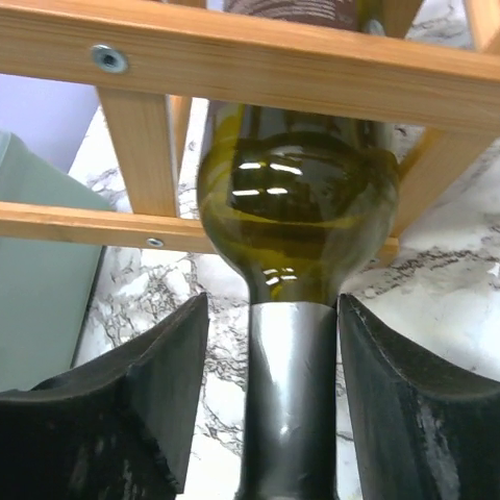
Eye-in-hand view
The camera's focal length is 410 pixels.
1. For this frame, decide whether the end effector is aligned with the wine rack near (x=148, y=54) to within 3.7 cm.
No.
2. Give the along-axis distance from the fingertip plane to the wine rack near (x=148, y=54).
Approximately 0.6 in.
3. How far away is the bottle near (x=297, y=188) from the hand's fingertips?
Approximately 1.9 in.
